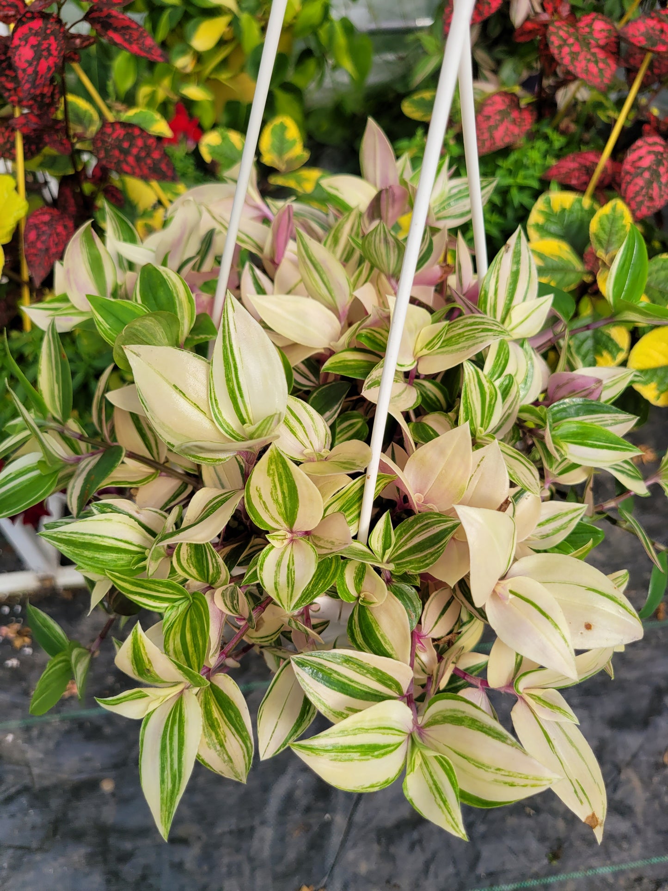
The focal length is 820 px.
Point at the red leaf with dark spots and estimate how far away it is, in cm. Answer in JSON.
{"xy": [36, 55], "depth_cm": 47.3}
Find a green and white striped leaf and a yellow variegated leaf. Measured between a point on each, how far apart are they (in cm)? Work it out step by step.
Green and white striped leaf: pixel (169, 756), depth ≈ 34.3 cm
Yellow variegated leaf: pixel (282, 144), depth ≈ 62.7 cm
Gap in the image plane ≈ 36.3 cm
Depth gap = 62.7 − 34.3 = 28.4 cm
Straight-line distance = √(gap in the image plane² + depth gap²) = √(36.3² + 28.4²) = 46.1 cm
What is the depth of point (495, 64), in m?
0.736
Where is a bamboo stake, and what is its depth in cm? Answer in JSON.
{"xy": [21, 224], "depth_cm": 57.0}
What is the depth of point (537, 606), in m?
0.341
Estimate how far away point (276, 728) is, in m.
0.378
